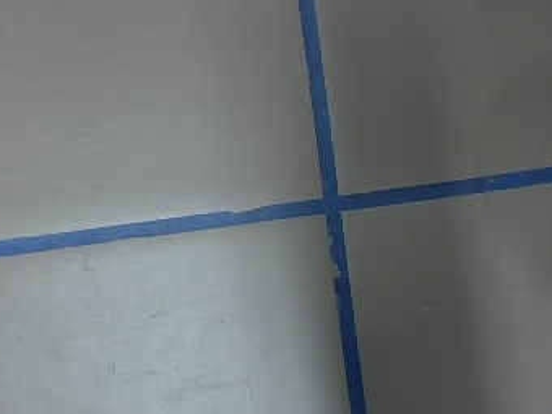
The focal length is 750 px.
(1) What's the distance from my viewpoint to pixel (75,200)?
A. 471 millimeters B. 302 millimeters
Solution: A
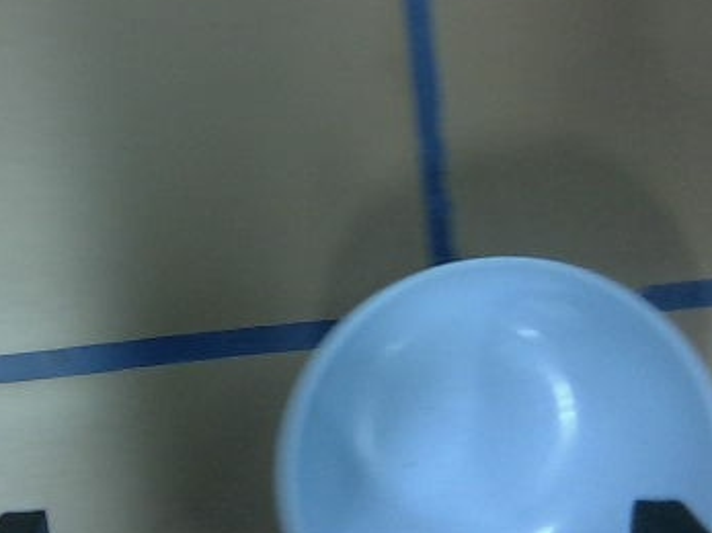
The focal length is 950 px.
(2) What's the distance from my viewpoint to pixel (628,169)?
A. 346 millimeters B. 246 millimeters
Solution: A
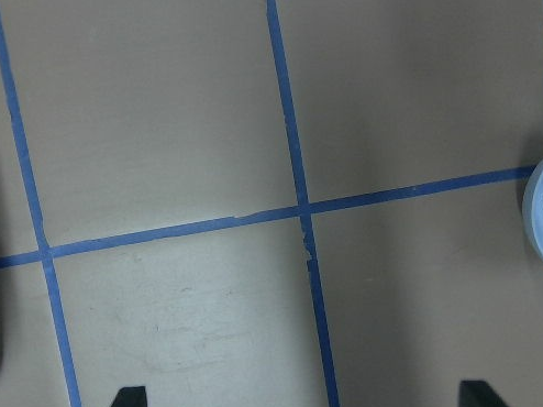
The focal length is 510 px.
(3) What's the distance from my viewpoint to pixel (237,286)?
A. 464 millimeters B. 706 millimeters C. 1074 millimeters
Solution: A
